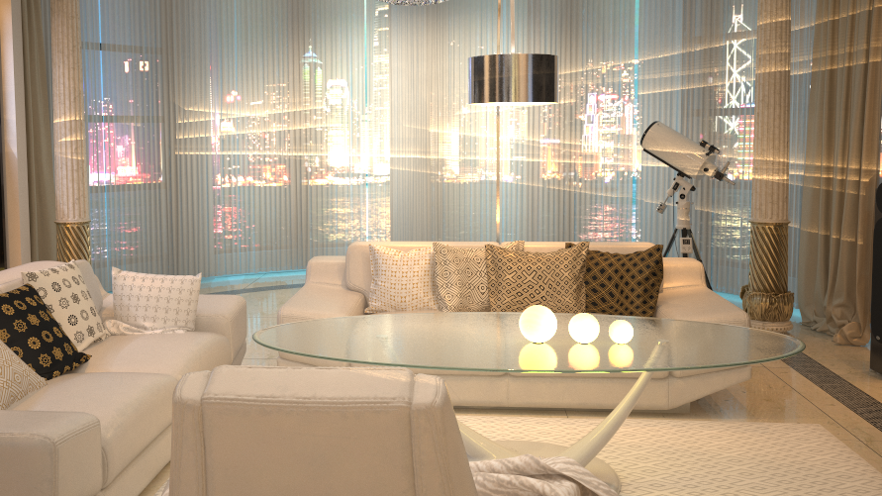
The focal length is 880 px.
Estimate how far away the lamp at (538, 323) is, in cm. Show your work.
Edges: (518, 323), (557, 323)
True size ≈ 15.0 cm
Size in the image = 557 - 518 = 39 px
Distance = focal length * true size / size in the image = 880 * 15.0 / 39 = 338.5 cm
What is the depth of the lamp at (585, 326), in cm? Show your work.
Edges: (568, 328), (599, 328)
True size ≈ 12.2 cm
Size in the image = 599 - 568 = 31 px
Distance = focal length * true size / size in the image = 880 * 12.2 / 31 = 346.3 cm
